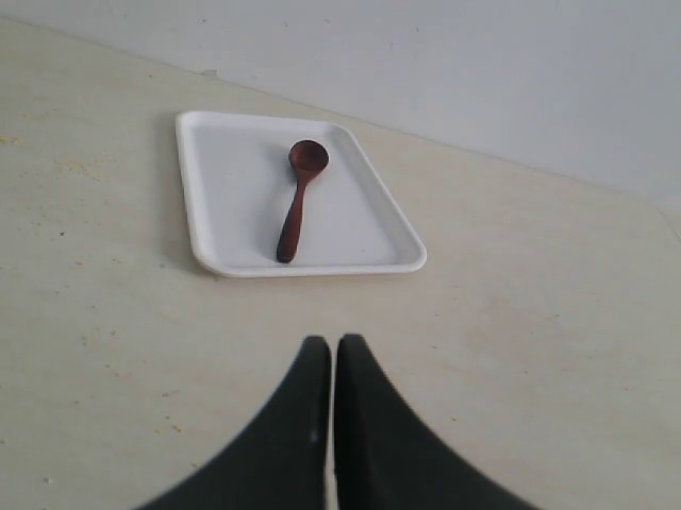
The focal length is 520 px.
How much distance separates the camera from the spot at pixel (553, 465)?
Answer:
0.321 meters
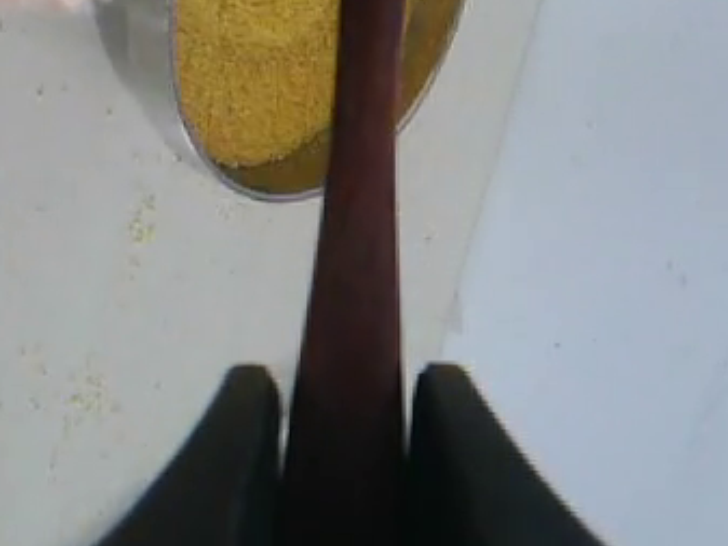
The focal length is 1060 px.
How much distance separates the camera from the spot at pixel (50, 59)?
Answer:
0.321 meters
